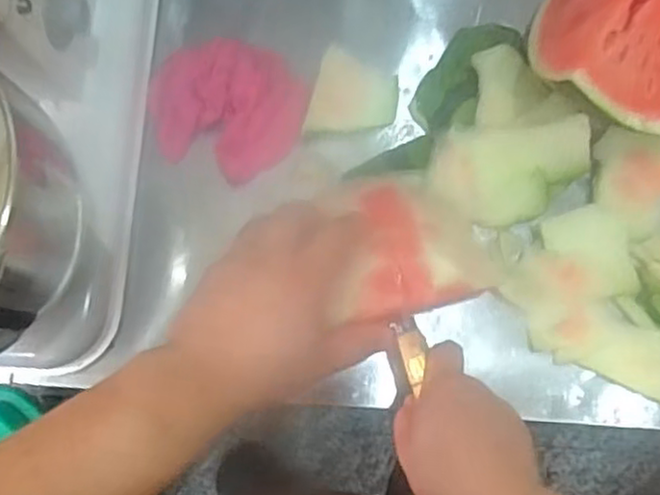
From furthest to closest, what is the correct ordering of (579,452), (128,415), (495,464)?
(579,452) > (495,464) > (128,415)

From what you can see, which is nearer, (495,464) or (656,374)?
(495,464)

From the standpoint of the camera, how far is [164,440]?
1.171 feet

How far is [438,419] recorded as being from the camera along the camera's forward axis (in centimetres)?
47.4

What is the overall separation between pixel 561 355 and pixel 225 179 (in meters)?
0.329

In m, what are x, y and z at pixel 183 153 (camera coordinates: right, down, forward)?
(-0.130, -0.083, 0.616)

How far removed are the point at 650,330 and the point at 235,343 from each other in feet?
1.233

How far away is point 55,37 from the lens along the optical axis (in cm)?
52.8

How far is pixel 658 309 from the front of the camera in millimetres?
590

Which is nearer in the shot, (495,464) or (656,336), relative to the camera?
(495,464)

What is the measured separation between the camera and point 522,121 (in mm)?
604

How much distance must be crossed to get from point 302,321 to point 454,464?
0.137 meters

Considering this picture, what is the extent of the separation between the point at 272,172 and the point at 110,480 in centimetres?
34.7

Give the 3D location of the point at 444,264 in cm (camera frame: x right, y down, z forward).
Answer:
(7.9, 1.2, 48.0)

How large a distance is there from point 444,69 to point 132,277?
1.093 feet

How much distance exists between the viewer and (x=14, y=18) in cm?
47.0

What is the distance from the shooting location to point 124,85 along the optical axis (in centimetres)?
60.6

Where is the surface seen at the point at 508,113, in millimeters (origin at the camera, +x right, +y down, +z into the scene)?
(156, -117, 610)

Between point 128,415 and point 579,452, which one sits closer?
point 128,415

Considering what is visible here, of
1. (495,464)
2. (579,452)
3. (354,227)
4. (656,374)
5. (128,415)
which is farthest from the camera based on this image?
(579,452)

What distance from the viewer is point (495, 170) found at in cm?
60.9

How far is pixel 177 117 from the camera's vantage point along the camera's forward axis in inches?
24.19

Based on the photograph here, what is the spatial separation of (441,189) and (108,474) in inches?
15.11
